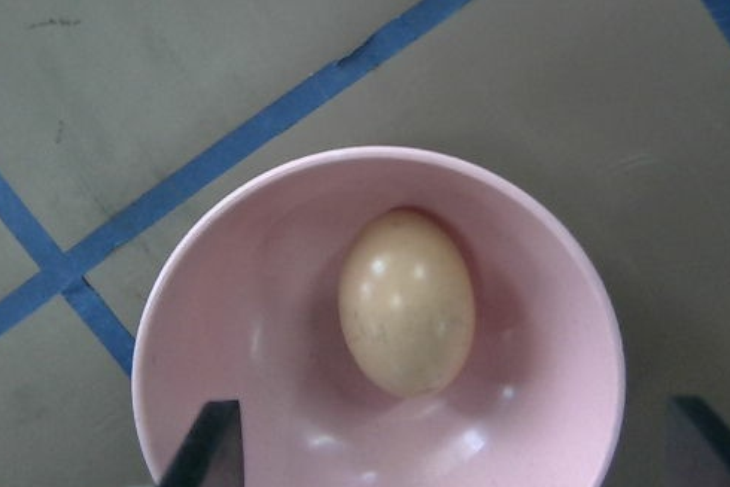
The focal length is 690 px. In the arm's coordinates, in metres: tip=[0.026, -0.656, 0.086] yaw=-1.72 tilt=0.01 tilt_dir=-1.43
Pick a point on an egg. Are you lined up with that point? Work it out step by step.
Egg: at (405, 292)
Going straight down, the gripper lands at: (433, 342)
Error right in the picture ≈ -0.008 m
Error up in the picture ≈ 0.015 m
Picture right, in the arm's axes = (cos(yaw), sin(yaw)) = (cos(-1.72), sin(-1.72)) = (-0.149, -0.989)
Picture up, in the arm's axes = (-sin(yaw), cos(yaw)) = (0.989, -0.149)
Move = error right × picture right + error up × picture up = -0.008 × (-0.149, -0.989) + 0.015 × (0.989, -0.149) = (0.016, 0.006) m
New position = tip + move = (0.026, -0.656) + (0.016, 0.006) = (0.042, -0.650) m
Length of the move = √(0.016² + 0.006²) = 0.017 m
Lined up (within 0.02 m)? 0.017 < 0.02, so yes
